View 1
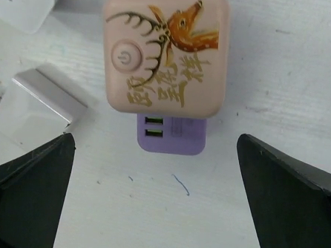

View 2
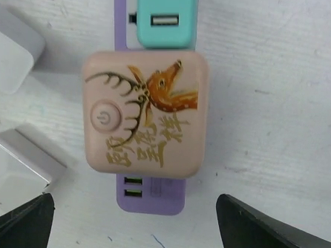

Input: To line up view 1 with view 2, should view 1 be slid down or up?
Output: Down.
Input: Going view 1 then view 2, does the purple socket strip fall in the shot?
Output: Yes.
